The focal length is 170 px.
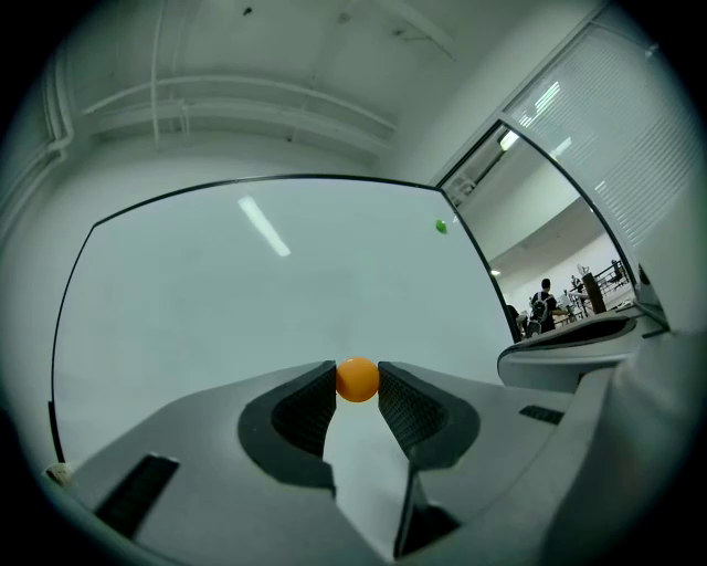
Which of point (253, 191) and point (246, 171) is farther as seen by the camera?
point (246, 171)

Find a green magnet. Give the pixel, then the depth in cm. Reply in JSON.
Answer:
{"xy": [442, 224], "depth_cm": 34.7}

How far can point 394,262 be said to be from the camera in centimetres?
28.1

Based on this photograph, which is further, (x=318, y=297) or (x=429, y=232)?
(x=429, y=232)

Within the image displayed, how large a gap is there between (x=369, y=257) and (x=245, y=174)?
1.44m

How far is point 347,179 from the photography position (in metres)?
0.36

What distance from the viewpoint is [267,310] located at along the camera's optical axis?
205 millimetres

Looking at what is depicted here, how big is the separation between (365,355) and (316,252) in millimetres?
169

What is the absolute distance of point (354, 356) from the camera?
0.20 meters

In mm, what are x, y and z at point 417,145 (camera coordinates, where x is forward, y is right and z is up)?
(1361, 628, 1382)

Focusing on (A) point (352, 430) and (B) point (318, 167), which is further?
(B) point (318, 167)

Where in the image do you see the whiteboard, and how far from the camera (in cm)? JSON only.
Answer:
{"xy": [243, 297], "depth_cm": 20.5}

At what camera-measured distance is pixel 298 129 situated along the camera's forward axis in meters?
1.47

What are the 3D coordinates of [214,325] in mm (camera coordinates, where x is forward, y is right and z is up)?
(180, -187, -59)

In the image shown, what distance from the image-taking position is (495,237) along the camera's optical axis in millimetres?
2084

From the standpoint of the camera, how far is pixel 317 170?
1.48 meters

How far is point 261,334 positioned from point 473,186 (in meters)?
3.52

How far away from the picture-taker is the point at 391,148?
5.499 ft

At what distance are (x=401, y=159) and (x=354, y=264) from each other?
6.264 feet

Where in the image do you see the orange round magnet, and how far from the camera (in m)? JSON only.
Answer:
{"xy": [357, 380], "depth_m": 0.098}
